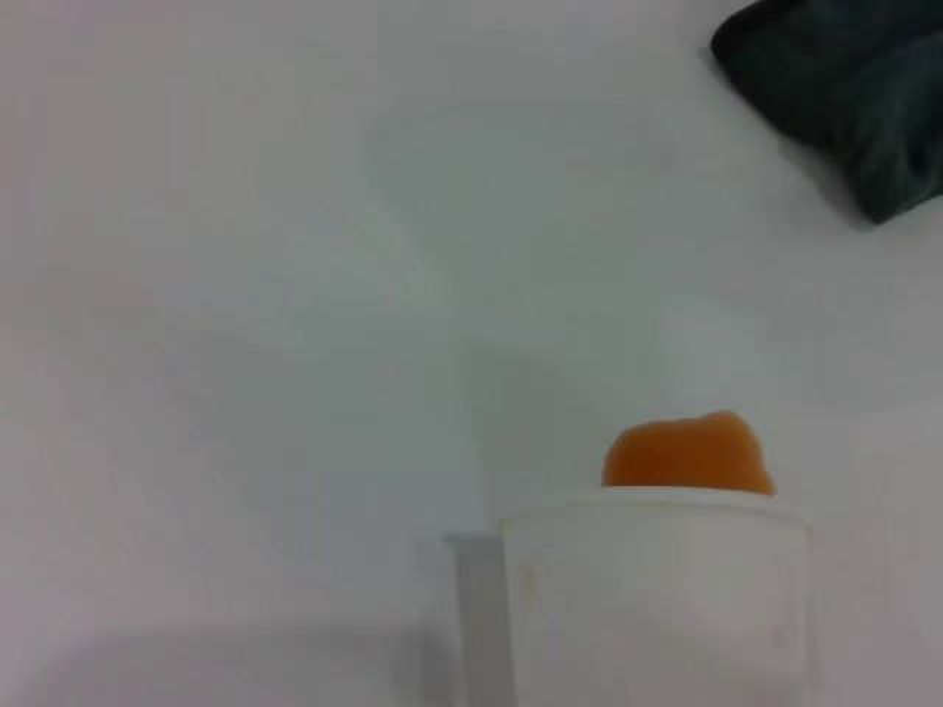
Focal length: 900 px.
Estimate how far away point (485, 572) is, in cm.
24.4
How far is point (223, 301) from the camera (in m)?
0.277
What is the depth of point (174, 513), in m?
0.247
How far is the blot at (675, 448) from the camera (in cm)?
25.8
